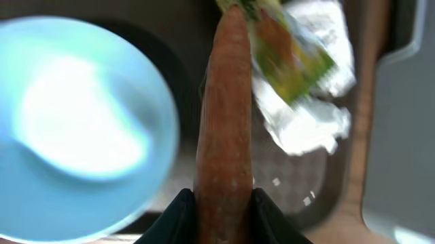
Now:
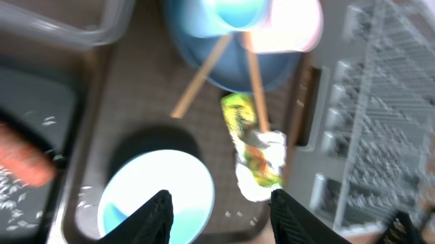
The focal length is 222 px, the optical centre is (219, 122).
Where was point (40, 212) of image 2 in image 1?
out of view
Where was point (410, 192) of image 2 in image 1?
out of view
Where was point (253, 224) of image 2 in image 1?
[308, 202]
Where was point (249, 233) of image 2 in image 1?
[301, 219]
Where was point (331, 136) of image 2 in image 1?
out of view
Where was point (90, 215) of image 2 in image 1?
out of view
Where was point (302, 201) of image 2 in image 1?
[412, 156]
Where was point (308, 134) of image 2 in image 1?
[407, 23]
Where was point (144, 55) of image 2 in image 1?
out of view
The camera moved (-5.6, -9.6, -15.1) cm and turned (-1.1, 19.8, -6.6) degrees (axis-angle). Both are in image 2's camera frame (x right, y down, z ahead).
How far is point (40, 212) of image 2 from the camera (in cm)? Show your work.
In image 1: out of view, so can't triangulate
Depth by eye ≈ 21.3 cm
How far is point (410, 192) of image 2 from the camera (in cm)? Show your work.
In image 1: out of view, so can't triangulate
Depth by eye ≈ 60.8 cm
